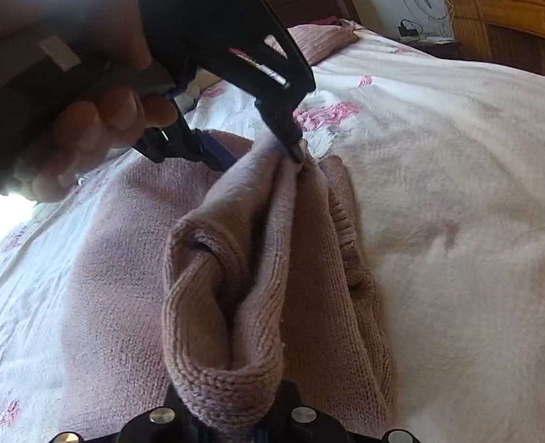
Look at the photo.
Estimate how far from the lens point (80, 152) is. Tell me briefly.
Roughly 86 mm from the viewpoint.
Point (217, 424) is how far from the camera? Tell me briefly.
It's roughly 67 mm from the lens.
Looking at this photo, what's the depth of point (500, 244)? Tell me briefly.
It's 179 mm away.
Give the depth of point (374, 255) relative to the camera. Tell me briefly.
212 mm.
